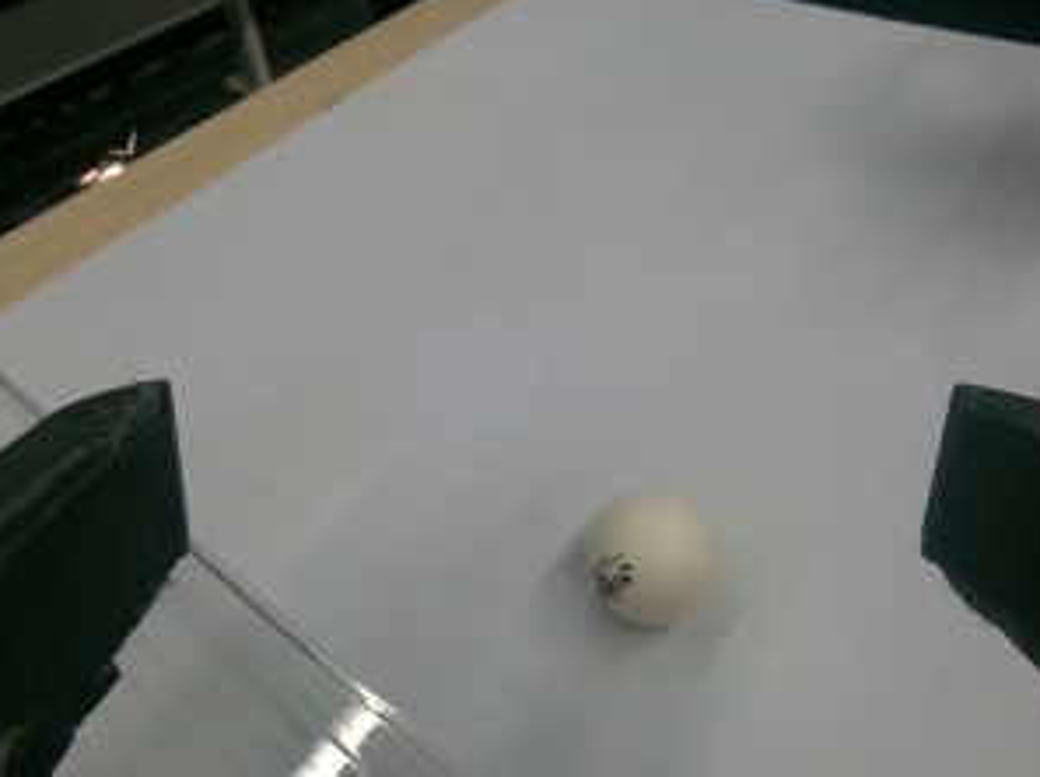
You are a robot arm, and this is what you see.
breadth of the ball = 40 mm
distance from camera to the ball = 221 mm
